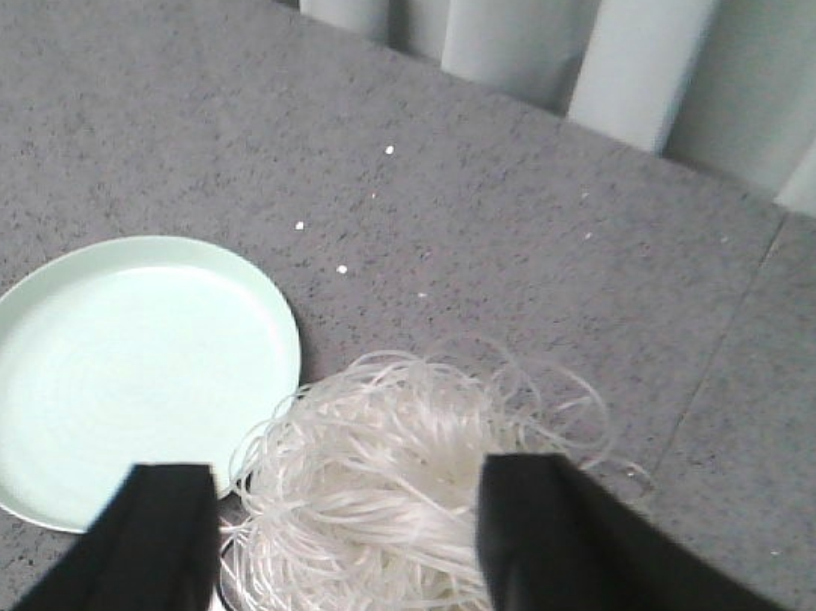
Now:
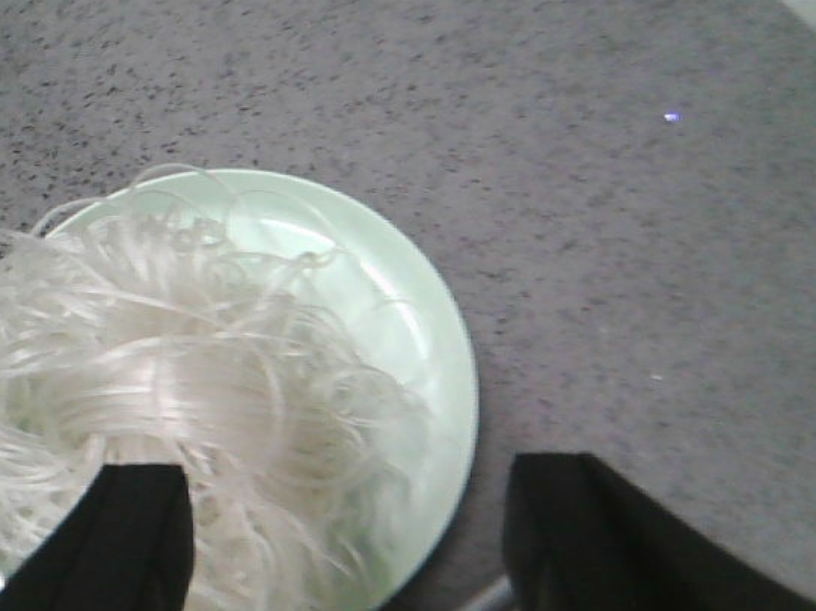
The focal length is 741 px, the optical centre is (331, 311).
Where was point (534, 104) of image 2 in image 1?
[305, 161]
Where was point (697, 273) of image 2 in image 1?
[431, 229]
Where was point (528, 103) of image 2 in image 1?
[301, 162]
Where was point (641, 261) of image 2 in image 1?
[393, 231]
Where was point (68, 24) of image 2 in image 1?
out of view
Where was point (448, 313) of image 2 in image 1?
[265, 284]
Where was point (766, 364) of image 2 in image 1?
[486, 268]
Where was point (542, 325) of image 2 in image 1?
[336, 283]
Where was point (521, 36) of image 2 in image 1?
[288, 126]
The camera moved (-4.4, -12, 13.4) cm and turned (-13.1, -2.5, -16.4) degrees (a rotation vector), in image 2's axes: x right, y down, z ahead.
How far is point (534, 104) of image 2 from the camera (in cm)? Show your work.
In image 1: (305, 161)
Lens distortion: small
Corrected for the turn = (305, 161) rotated by (13.1, 2.5, 16.4) degrees = (409, -22)
Disparity in y = -22 - 104 = -126 px
Pixels from centre = -22 - 311 = -333 px
Depth = (focal length * move down - pixels from centre * move ahead) / disparity = (741 * (-12) - (-333) * 13.4) / (-126) = (-8892 - (-4462.2)) / (-126) = -4429.8 / (-126) = 35.2 cm
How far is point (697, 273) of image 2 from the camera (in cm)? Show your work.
In image 1: (431, 229)
Lens distortion: small
Corrected for the turn = (431, 229) rotated by (13.1, 2.5, 16.4) degrees = (515, 90)
Disparity in y = 90 - 273 = -183 px
Pixels from centre = 90 - 311 = -221 px
Depth = (focal length * move down - pixels from centre * move ahead) / disparity = (741 * (-12) - (-221) * 13.4) / (-183) = (-8892 - (-2961.4)) / (-183) = -5930.6 / (-183) = 32.4 cm
